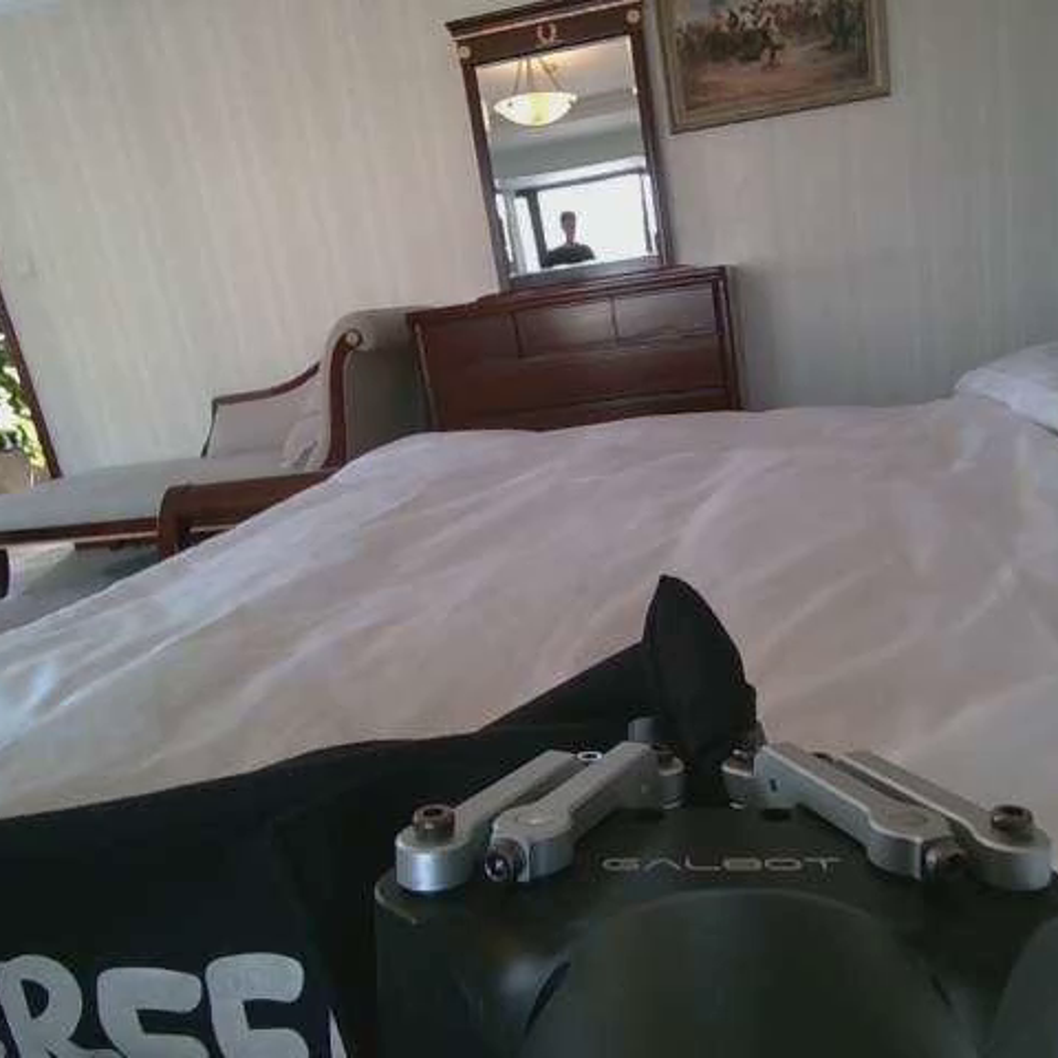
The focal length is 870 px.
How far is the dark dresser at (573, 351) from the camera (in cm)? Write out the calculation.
Actual span ≈ 111.0 cm
Endpoints: (425, 367), (734, 335)
Span in pixels = sqrt((734 - 425)^2 + (367 - 335)^2) = 311 px
Depth = focal length * actual span / span in pixels = 870 * 111.0 / 311 = 310.5 cm
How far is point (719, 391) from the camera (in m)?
2.970
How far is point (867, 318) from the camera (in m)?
3.269
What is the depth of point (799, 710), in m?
0.477
